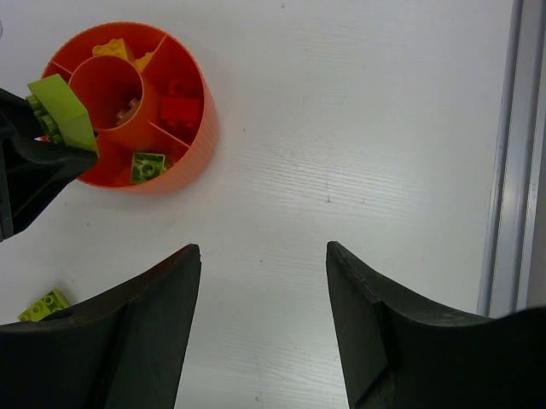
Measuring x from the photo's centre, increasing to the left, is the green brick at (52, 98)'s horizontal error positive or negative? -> Positive
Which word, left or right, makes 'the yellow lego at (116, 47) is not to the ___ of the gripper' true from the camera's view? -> Right
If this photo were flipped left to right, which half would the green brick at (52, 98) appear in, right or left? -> Right
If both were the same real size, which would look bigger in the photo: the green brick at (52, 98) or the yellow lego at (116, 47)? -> The green brick
